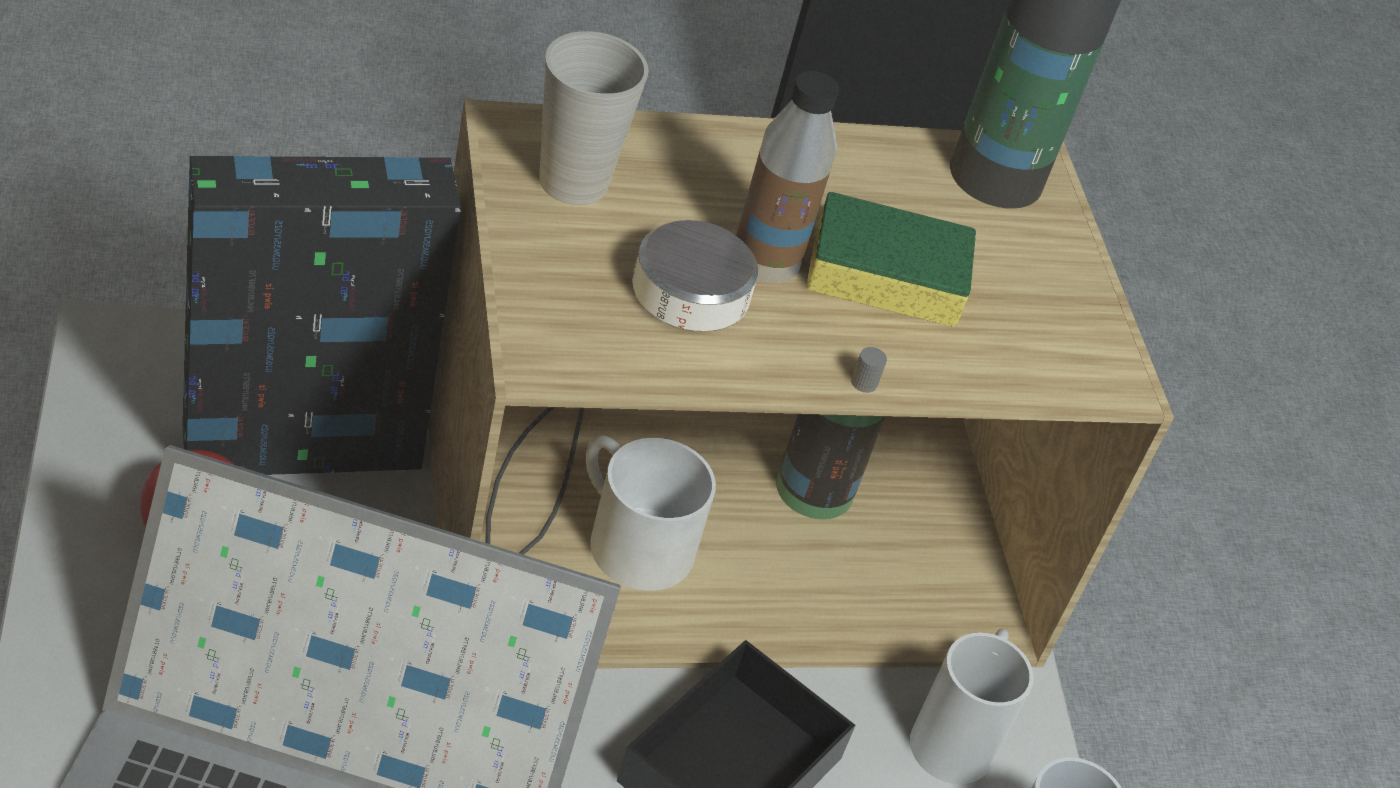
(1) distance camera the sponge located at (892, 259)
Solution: 1.49 metres.
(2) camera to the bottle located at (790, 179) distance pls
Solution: 1.43 metres.
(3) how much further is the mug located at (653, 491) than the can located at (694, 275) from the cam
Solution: 0.26 metres.
